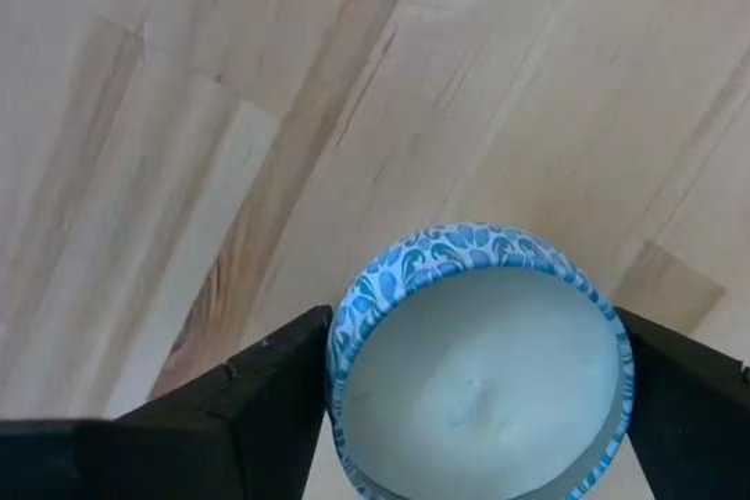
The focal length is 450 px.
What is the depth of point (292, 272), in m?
0.11
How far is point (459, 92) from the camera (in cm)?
10.4
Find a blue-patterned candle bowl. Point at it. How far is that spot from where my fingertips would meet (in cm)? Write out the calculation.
Where the fingertips would meet: at (465, 332), depth ≈ 11.0 cm
Blue-patterned candle bowl: at (481, 360), depth ≈ 8.8 cm
Ahead = object depth − fingertip depth = 8.8 − 11.0 = -2.2 cm
Right of the fingertips ≈ 0.1 cm
Down from the fingertips ≈ 0.2 cm
Total distance = √(ahead² + right² + down²) = √((-2.2)² + 0.1² + 0.2²) = 2.2 cm
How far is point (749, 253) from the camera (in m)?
0.13
